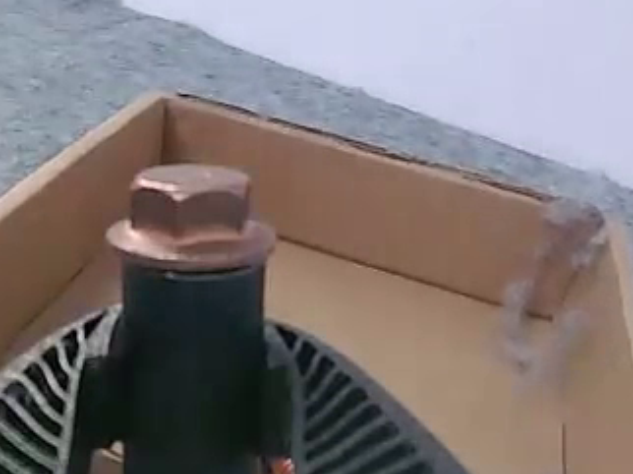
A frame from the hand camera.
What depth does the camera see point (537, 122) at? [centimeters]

47.3 centimeters

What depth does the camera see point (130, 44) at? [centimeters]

48.9 centimeters

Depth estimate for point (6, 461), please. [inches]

3.6 inches

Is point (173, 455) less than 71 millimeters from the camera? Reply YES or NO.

NO

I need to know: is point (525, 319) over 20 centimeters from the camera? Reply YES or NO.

YES

